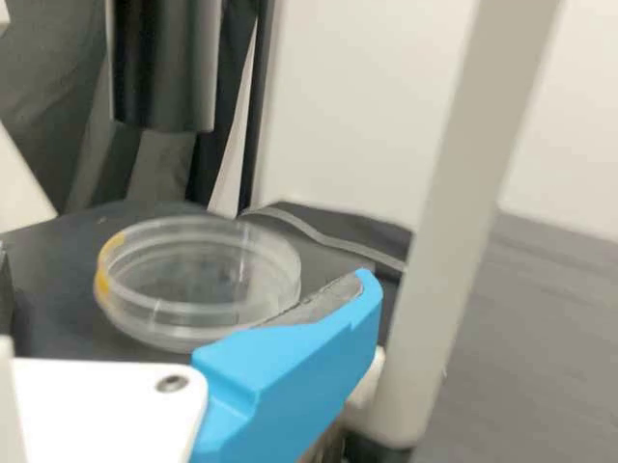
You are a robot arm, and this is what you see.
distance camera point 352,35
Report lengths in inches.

34.6 inches

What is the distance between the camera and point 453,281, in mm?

148 millimeters

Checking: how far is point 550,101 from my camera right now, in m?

0.780 meters

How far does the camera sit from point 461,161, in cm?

13.5 centimeters

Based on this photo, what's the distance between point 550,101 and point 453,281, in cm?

77.9 centimeters

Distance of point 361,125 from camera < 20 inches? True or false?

False

